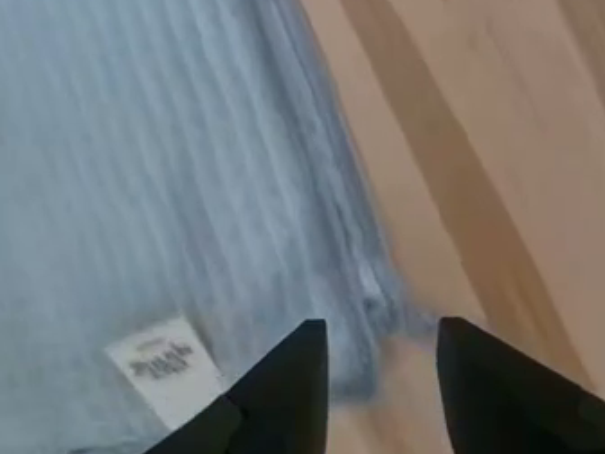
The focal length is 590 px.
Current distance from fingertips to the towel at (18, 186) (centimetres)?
13.3 cm
